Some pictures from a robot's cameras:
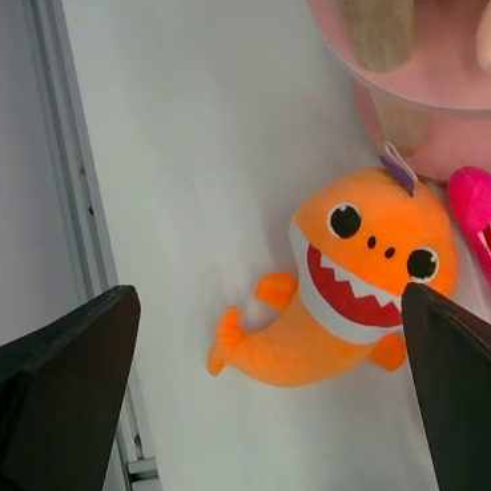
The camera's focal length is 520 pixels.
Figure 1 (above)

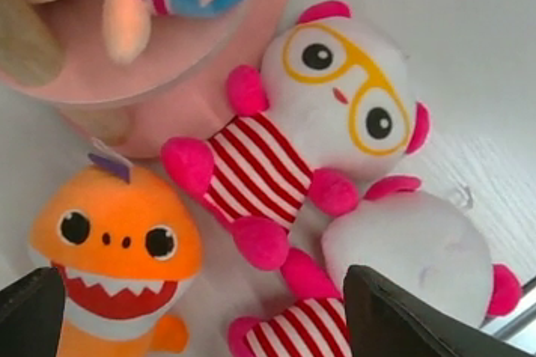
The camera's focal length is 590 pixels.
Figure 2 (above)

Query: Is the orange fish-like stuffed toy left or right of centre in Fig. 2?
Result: left
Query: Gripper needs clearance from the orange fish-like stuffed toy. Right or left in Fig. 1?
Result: left
